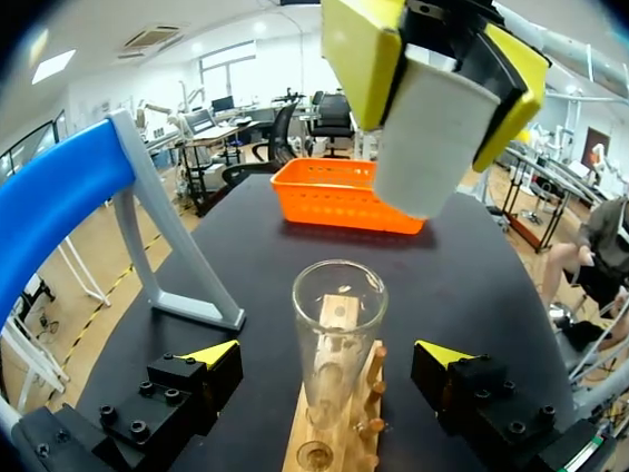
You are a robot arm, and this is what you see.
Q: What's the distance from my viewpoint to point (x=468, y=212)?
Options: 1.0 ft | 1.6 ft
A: 1.6 ft
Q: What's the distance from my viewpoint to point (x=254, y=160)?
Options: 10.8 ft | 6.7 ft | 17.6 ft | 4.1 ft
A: 10.8 ft
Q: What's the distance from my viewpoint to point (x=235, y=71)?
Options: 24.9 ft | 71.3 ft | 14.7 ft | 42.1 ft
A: 14.7 ft
